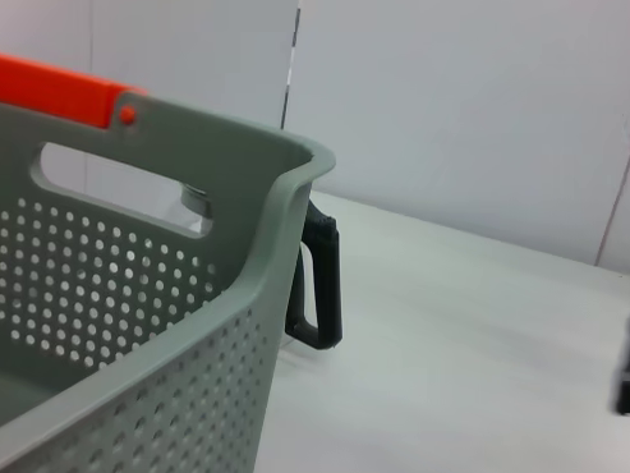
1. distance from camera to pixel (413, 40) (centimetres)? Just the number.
86.4
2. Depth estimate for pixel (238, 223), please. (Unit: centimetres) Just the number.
36.7
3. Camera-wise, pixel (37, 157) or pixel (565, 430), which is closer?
pixel (37, 157)
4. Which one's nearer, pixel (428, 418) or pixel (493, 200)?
pixel (428, 418)
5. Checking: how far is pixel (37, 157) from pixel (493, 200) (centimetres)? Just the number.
58.9
